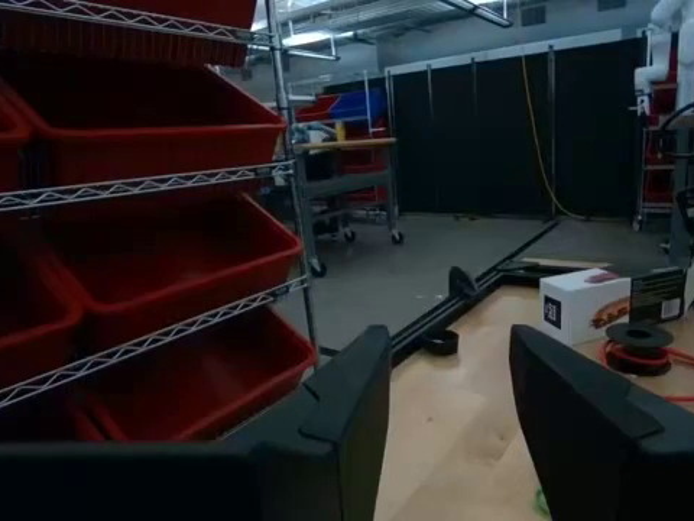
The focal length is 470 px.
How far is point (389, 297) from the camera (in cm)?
286.8
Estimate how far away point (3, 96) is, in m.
0.843
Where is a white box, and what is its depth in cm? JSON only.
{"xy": [586, 298], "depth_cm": 55.5}
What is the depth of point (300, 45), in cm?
535.2
